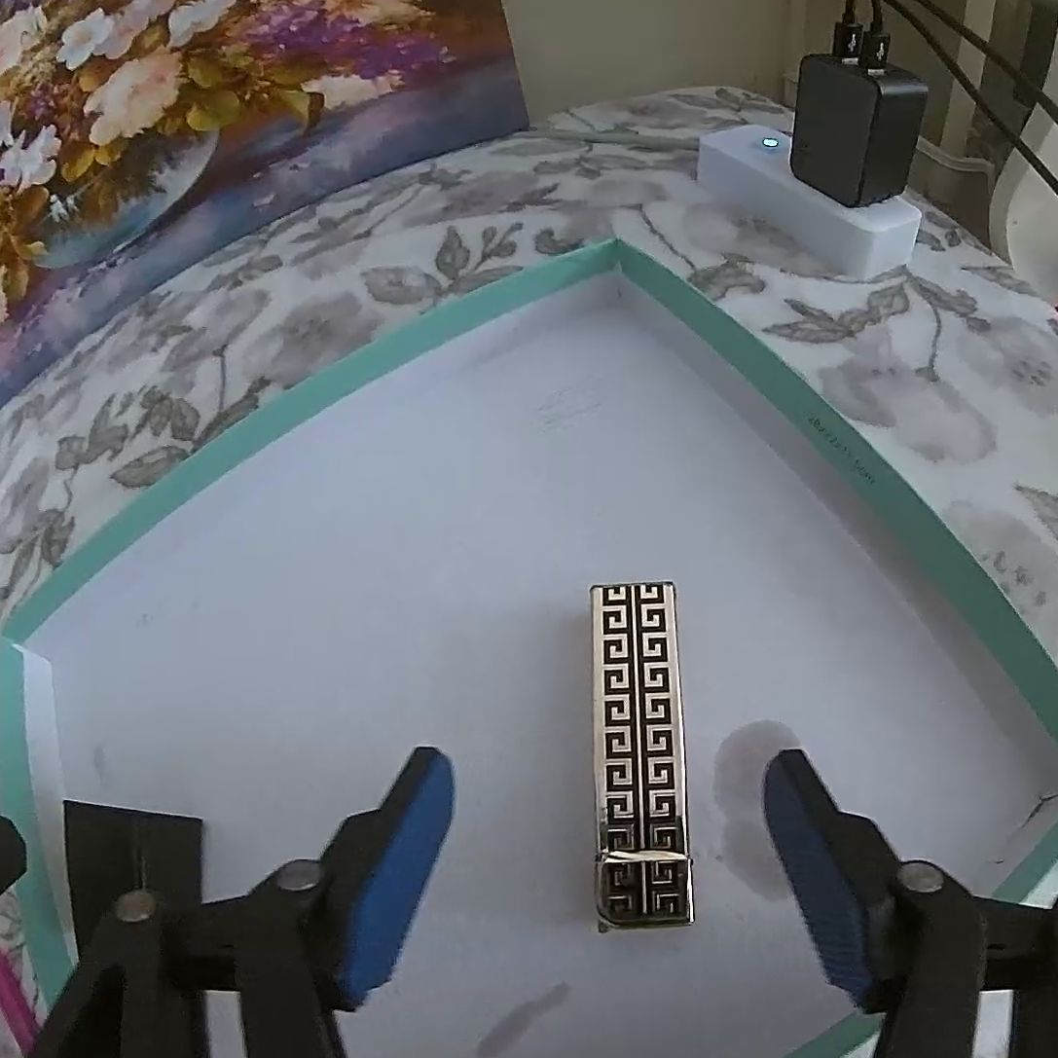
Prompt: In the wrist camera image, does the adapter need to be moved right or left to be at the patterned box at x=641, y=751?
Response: left

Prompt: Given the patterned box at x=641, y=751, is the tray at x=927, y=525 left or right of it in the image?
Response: right

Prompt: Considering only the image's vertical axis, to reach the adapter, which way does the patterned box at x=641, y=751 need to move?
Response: up

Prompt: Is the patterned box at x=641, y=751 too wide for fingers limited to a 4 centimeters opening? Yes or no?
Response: no

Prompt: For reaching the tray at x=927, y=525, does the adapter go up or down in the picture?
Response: down

